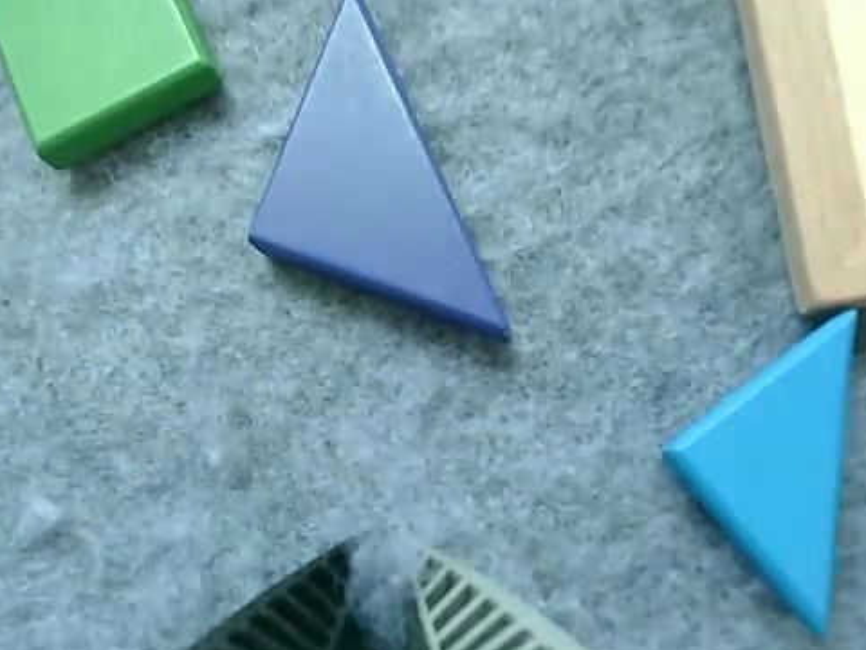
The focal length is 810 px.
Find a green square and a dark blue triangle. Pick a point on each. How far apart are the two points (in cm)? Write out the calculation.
Green square: pixel (100, 58), depth ≈ 14.2 cm
Dark blue triangle: pixel (370, 185), depth ≈ 13.2 cm
Difference across the image ≈ 5.3 cm
Depth difference = 14.2 − 13.2 = 1.0 cm
Distance = √(difference across the image² + depth difference²) = √(5.3² + 1.0²) = 5.4 cm
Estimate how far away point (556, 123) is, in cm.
13.6
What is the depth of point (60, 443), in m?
0.146
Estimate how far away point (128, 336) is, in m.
0.146
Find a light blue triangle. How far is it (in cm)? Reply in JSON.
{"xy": [778, 455], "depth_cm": 11.7}
